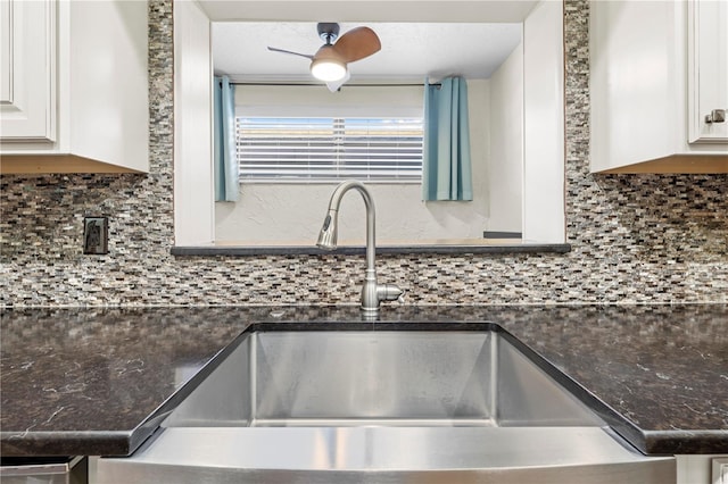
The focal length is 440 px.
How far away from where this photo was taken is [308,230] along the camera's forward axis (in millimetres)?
3898

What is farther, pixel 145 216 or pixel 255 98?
pixel 255 98

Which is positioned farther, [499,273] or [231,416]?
[499,273]

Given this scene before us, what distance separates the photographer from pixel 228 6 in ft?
4.34

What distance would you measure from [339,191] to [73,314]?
0.76m

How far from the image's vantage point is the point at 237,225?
153 inches

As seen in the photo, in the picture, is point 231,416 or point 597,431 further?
point 231,416

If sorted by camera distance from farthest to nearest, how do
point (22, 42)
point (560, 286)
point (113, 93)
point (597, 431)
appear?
point (560, 286)
point (113, 93)
point (22, 42)
point (597, 431)

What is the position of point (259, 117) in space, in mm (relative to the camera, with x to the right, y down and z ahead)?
(-915, -1095, 3906)

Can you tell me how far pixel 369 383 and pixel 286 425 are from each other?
21 centimetres

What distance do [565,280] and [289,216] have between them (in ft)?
9.63

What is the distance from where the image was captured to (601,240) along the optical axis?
125cm

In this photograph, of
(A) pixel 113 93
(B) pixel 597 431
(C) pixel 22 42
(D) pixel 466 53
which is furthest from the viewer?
(D) pixel 466 53

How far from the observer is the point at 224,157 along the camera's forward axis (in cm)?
373

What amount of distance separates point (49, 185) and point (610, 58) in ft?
5.03

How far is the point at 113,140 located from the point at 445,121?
3136mm

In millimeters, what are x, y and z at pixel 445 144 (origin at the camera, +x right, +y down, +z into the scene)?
(692, -827, 3777)

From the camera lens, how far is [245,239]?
3.85 meters

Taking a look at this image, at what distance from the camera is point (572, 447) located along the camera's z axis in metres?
0.50

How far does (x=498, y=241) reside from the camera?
1371mm

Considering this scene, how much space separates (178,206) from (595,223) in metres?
1.17

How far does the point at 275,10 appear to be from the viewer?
51.5 inches

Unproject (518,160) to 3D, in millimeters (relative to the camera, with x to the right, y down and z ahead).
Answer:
(1112, -587, 3203)
